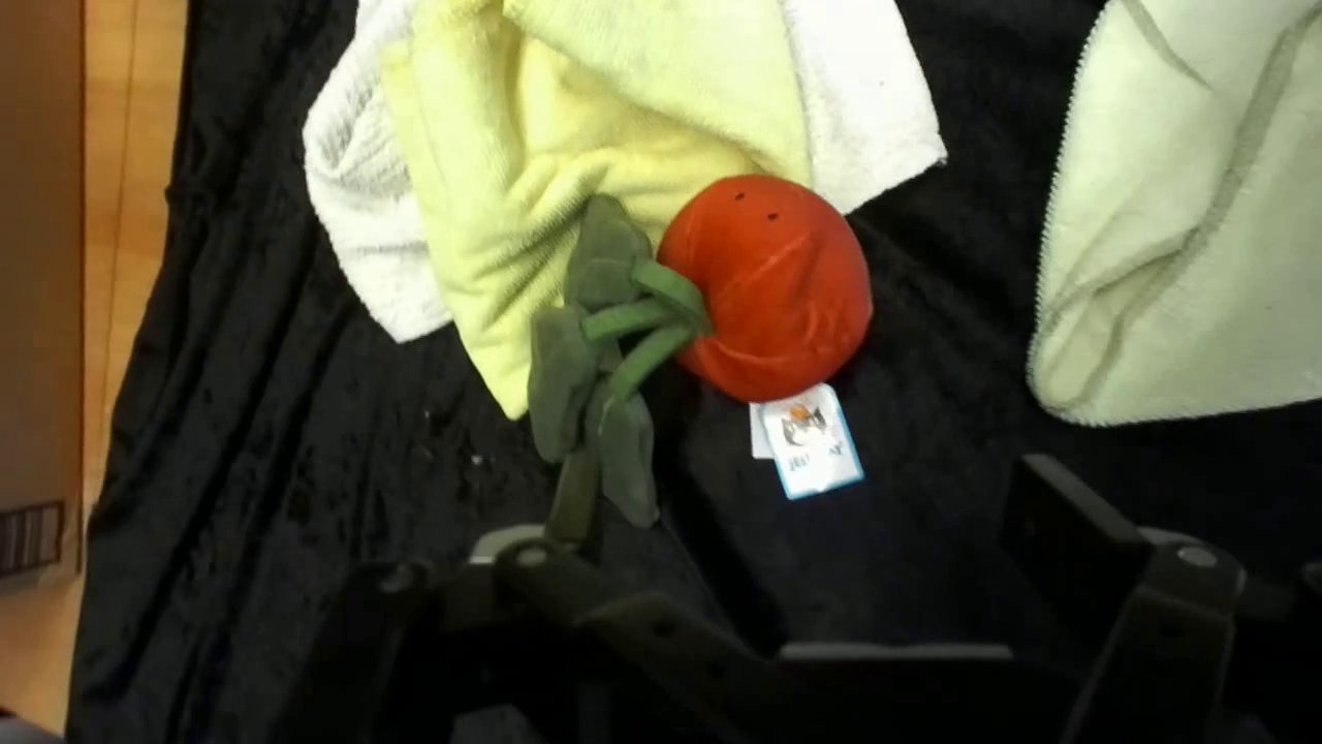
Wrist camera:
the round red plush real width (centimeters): 5.7
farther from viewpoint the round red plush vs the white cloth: white cloth
